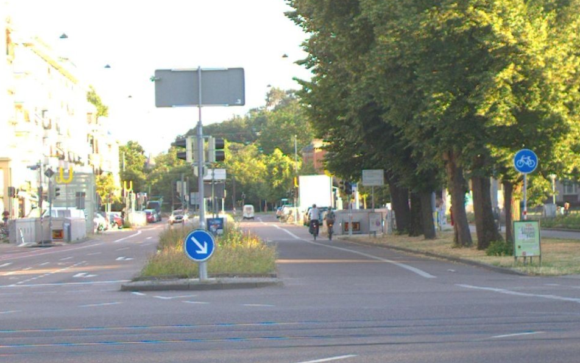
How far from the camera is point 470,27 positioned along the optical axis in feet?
198

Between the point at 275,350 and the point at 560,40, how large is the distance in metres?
36.4

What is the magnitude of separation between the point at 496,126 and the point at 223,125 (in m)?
16.6

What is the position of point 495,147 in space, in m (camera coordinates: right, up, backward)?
(6.17, 1.02, -63.03)

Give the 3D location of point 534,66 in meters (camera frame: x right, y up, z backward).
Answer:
(6.59, 3.07, -56.69)

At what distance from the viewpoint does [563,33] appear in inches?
2242

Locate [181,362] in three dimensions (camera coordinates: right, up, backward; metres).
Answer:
(-1.07, -1.77, -20.55)

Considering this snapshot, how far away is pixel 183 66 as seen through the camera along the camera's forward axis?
4620 cm

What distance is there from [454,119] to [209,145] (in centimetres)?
1571

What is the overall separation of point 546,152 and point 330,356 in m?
31.9

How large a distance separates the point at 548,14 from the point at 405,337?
3801 centimetres

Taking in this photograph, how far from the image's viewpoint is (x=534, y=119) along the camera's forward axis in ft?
194

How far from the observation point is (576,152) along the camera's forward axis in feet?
191

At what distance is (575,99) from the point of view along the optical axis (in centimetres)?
5829

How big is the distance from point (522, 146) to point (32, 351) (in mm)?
36907

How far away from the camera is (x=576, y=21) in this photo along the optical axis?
6077cm

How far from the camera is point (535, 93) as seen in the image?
60595 mm

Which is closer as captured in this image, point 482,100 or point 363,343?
point 363,343

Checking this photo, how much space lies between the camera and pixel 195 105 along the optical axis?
46238 millimetres
